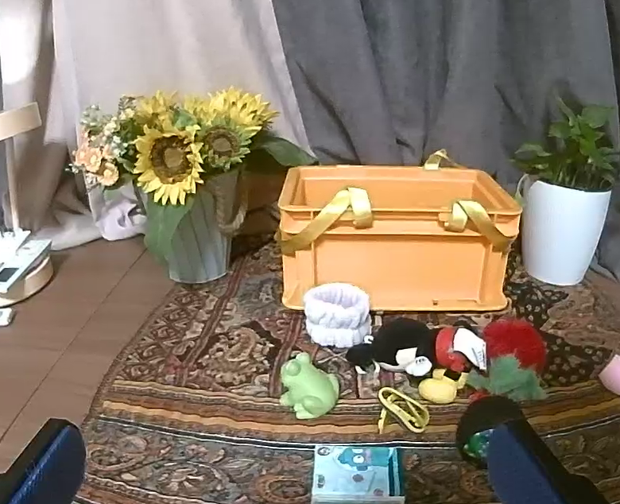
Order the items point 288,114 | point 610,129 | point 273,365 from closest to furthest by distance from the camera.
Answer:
point 273,365
point 610,129
point 288,114

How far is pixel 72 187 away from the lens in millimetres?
883

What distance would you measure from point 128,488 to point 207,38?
2.113 feet

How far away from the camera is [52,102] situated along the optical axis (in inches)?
30.96

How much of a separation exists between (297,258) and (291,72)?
383mm

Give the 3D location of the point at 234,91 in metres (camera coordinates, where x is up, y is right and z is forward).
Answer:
(0.231, -0.106, 0.671)

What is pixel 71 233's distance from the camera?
0.860 metres

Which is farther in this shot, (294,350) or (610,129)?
(610,129)

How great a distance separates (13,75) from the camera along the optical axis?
711 mm

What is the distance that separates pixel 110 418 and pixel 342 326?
268 mm

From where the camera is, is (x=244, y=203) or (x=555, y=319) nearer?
(x=555, y=319)

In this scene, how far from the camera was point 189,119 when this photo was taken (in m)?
0.581

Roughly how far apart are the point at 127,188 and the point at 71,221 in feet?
0.473

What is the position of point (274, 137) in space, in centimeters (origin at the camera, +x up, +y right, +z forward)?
(18.0, -5.5, 75.5)

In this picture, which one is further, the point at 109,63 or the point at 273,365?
the point at 109,63

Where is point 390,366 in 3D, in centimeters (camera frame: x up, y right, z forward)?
(-12.0, 8.6, 50.0)

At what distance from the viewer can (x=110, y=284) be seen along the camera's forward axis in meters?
0.710

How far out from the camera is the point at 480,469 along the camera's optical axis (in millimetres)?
377

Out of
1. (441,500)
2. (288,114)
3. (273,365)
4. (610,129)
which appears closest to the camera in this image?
(441,500)

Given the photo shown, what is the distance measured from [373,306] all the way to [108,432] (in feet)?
1.135

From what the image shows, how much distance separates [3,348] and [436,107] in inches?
29.31

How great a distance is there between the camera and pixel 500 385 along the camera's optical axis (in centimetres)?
43.4

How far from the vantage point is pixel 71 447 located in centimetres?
9.2
